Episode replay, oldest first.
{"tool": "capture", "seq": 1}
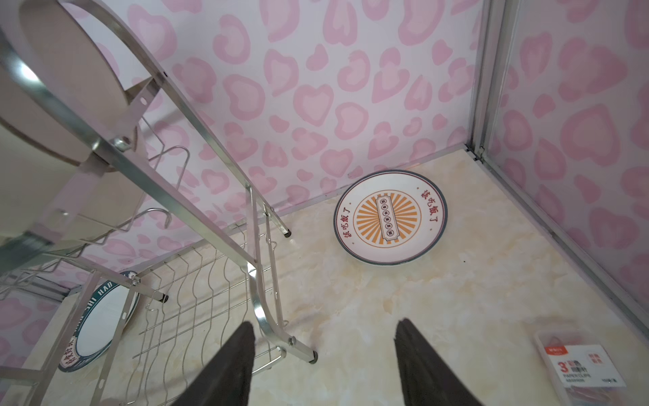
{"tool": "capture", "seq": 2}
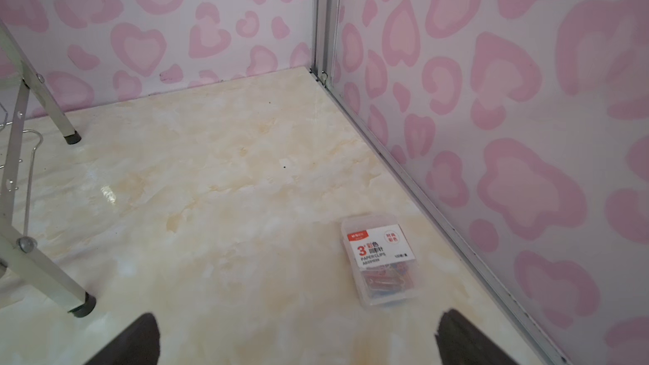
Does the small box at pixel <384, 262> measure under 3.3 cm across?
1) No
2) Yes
1

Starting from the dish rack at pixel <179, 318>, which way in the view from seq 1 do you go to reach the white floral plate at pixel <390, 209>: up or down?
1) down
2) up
2

